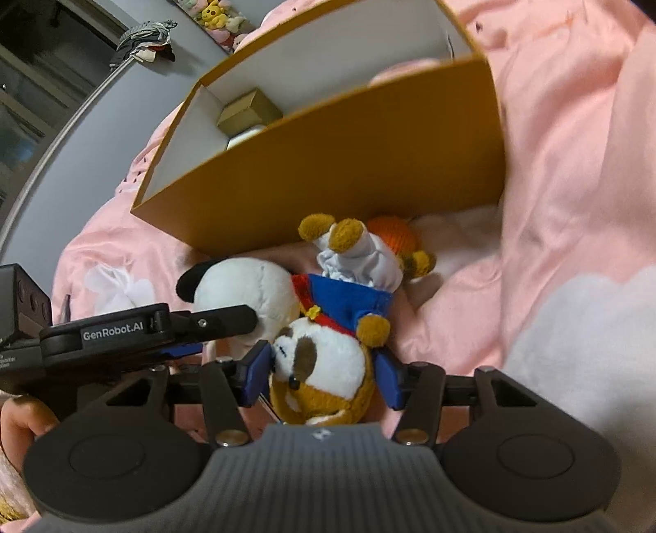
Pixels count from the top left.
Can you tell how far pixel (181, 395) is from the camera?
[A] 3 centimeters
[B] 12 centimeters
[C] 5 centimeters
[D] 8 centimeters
D
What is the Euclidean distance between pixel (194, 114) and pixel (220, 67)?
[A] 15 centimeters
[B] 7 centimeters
B
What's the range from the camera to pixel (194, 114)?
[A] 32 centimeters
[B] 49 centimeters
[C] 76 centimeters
A
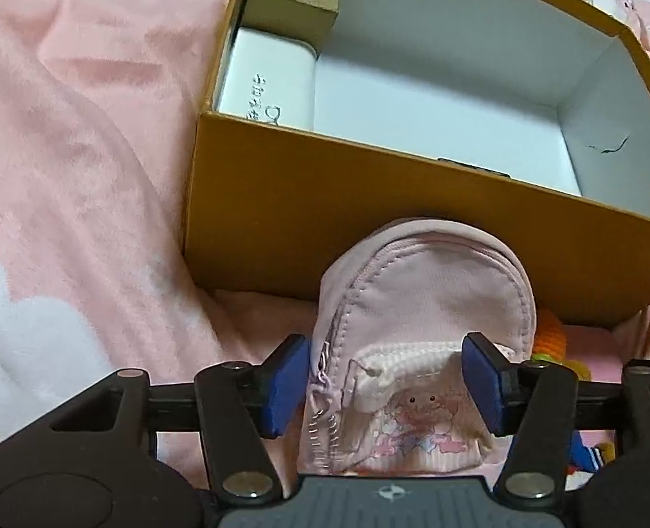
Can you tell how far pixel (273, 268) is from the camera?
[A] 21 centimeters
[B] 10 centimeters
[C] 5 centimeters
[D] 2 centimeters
A
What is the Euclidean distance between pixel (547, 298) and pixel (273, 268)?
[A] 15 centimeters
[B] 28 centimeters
A
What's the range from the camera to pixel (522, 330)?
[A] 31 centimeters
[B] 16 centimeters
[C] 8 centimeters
B
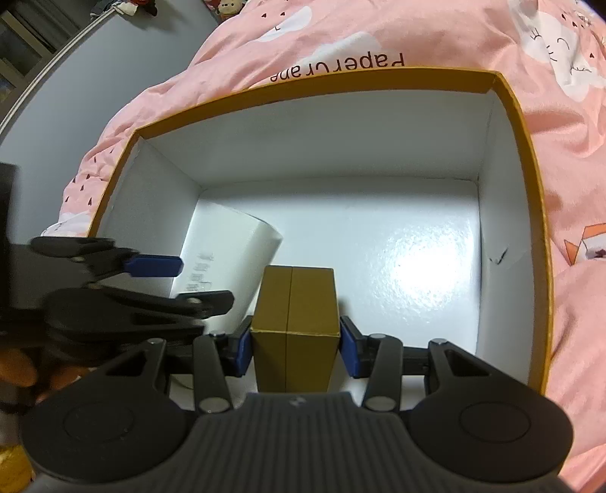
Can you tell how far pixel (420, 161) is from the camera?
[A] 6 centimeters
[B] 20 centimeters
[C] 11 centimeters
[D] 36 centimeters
B
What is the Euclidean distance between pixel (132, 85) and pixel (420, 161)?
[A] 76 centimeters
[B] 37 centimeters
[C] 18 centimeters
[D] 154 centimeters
D
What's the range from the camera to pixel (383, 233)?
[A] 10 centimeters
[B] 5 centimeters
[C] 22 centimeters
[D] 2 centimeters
C
